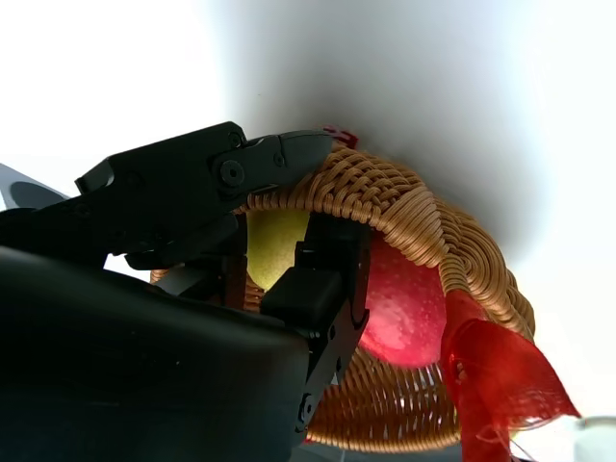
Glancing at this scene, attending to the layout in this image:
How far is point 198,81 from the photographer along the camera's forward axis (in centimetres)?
20.8

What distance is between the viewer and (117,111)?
0.240 metres

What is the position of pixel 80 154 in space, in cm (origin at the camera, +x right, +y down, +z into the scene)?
(-17.3, -6.0, 28.3)

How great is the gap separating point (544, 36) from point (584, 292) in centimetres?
19.8

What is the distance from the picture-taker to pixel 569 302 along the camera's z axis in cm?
28.3

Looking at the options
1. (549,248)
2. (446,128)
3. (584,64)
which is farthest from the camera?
(549,248)

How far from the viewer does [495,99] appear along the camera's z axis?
17.5 centimetres

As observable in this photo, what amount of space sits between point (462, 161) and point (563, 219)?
7.5 centimetres

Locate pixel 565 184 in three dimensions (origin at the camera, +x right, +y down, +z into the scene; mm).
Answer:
(137, -27, 203)

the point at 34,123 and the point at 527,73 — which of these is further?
the point at 34,123

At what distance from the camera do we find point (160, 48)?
0.197 meters

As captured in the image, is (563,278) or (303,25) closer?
(303,25)

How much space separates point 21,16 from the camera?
0.202 metres

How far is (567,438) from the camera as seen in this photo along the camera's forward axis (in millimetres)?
406

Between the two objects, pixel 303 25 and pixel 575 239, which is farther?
pixel 575 239

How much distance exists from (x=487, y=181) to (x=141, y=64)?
204 mm

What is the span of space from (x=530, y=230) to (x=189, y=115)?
22.3 centimetres

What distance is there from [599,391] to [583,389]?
12mm

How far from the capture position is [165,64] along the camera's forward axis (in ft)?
0.671

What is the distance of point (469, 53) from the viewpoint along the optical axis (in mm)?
163

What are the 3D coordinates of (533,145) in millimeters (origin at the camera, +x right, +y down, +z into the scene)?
(112, -44, 189)

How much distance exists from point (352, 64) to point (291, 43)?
0.101 ft

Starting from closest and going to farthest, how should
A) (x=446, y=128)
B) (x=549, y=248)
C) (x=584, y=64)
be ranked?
(x=584, y=64) → (x=446, y=128) → (x=549, y=248)
